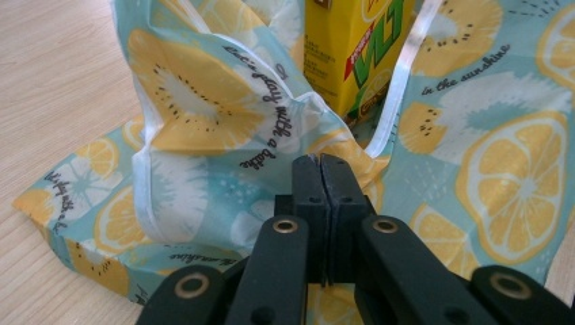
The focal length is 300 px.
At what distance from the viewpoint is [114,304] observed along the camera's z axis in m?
0.143

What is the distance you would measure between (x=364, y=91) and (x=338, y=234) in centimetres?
12.8

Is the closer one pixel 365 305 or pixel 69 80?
pixel 365 305

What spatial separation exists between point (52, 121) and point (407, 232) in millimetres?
253

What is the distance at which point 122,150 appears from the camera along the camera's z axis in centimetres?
18.7

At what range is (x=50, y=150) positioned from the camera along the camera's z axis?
19.9 cm

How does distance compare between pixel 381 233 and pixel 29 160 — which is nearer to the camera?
pixel 381 233

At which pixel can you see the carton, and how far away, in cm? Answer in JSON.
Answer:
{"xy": [346, 46], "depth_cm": 14.9}

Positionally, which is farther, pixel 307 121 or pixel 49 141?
pixel 49 141

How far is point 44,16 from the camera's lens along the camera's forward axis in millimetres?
300

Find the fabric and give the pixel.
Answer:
[204, 115]

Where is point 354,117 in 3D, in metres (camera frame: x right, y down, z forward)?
(0.044, -0.030, 0.192)

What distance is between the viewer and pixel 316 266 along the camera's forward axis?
8.0 centimetres

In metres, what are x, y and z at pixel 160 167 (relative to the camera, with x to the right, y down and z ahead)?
(-0.042, 0.001, 0.096)

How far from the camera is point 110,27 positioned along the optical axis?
28.5cm

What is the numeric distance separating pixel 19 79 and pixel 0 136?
0.065m

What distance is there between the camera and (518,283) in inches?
2.16

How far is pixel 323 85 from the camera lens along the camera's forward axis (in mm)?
169

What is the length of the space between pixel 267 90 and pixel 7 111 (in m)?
0.248
